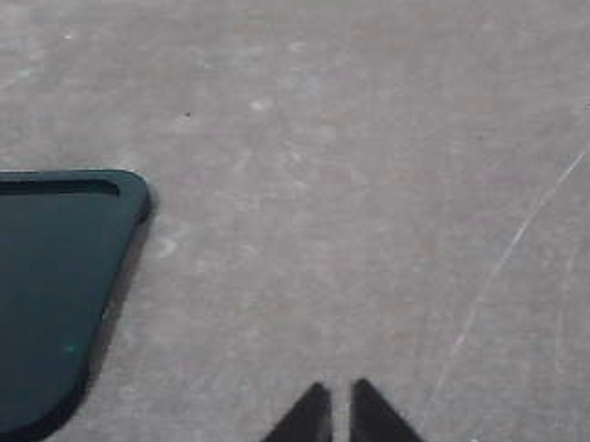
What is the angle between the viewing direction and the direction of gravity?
About 56 degrees
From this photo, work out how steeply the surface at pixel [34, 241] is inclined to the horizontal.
About 1 degree
